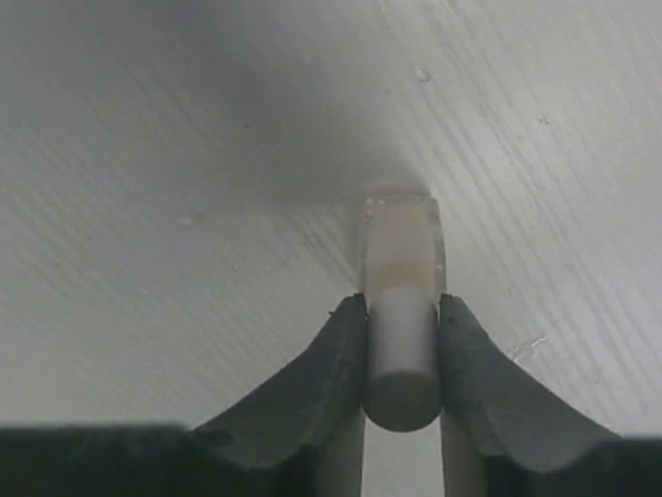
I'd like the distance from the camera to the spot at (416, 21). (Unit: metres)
0.158
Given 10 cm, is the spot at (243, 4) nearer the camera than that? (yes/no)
No
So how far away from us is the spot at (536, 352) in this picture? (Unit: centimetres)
20.3
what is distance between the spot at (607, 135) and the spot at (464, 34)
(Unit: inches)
2.0
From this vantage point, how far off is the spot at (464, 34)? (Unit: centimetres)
16.0
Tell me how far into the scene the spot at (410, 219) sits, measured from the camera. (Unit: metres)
0.162
